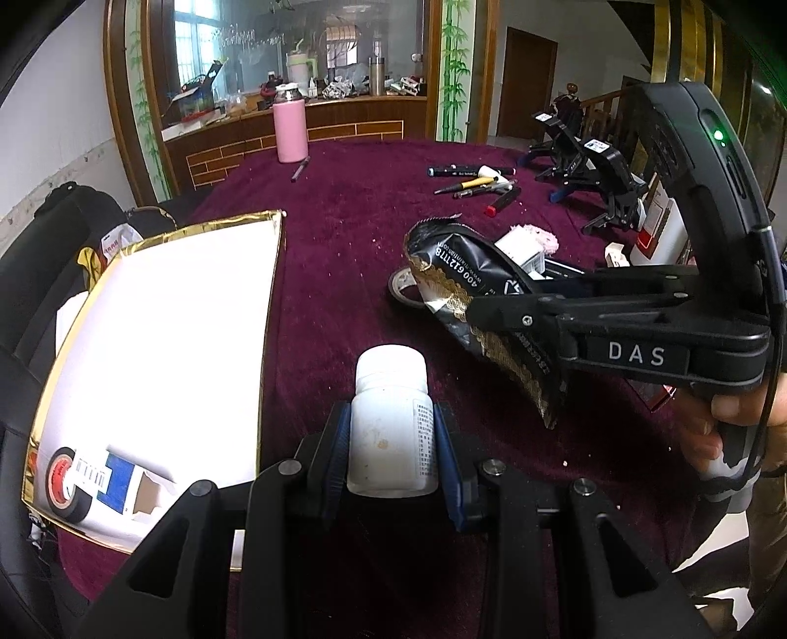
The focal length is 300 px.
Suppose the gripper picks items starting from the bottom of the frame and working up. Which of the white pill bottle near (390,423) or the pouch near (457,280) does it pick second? the pouch
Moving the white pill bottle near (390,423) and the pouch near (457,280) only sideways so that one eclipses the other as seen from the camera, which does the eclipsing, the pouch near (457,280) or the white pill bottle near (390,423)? the white pill bottle
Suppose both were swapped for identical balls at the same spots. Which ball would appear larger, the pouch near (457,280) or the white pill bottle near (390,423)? the white pill bottle
